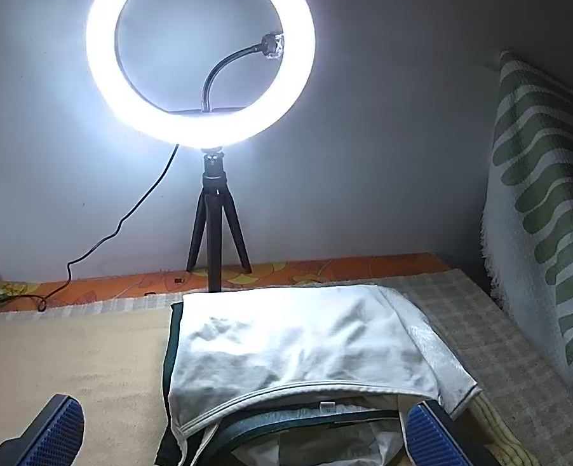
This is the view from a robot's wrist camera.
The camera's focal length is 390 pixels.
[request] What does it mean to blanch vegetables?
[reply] Boil them briefly, then cool them in ice water.
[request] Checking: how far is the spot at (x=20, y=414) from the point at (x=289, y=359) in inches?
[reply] 11.1 in
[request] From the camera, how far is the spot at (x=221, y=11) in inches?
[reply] 20.8 in
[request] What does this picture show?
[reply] It shows a folded pile of mostly white fabric lying in front of a lit ring light on a small black tripod.
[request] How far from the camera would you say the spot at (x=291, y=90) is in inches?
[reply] 17.3 in
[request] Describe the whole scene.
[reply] A glowing ring light on a black tripod stands against a plain grey wall, with a black cable running off to the left. In front of it is a pile of folded fabric, white on top with dark green edges showing, on a cloth-covered surface. A patterned green and white cloth hangs on the right, and dark ridged gripper fingers show at the bottom.
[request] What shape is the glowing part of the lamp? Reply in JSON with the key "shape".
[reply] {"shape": "ring"}
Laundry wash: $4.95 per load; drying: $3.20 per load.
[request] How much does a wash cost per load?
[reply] A wash costs $4.95 per load.
